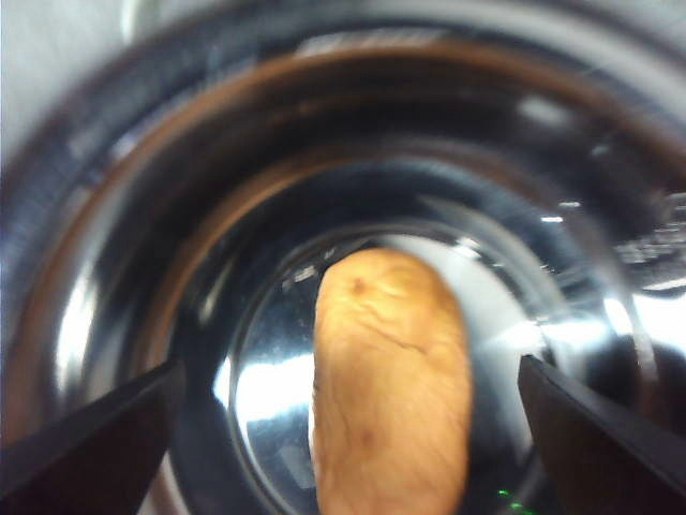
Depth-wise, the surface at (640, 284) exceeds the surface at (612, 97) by 0.021m.
